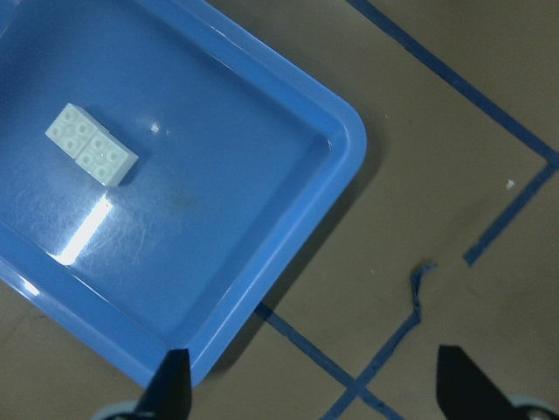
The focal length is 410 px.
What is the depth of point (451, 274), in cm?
31.9
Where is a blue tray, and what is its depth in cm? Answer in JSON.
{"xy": [158, 262], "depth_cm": 33.9}
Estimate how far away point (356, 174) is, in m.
0.323
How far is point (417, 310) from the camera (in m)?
0.322
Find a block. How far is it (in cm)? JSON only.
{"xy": [106, 157], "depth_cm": 31.9}
